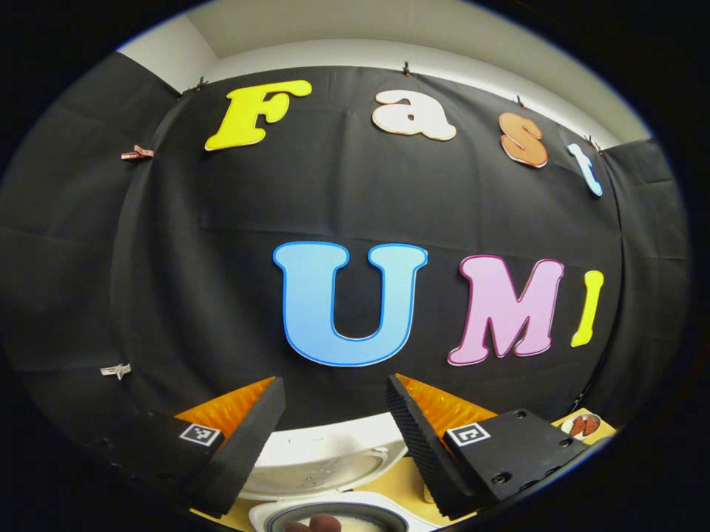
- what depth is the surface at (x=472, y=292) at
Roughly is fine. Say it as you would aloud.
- Forty-nine centimetres.
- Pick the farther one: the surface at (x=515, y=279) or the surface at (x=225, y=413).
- The surface at (x=515, y=279).
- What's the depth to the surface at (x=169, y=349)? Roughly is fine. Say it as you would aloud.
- Forty-five centimetres.
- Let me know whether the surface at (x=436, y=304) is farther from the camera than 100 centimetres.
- No.
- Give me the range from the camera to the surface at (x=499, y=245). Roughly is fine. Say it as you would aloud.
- Forty-nine centimetres.
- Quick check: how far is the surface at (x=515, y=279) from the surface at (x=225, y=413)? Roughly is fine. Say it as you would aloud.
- Sixty-two centimetres.
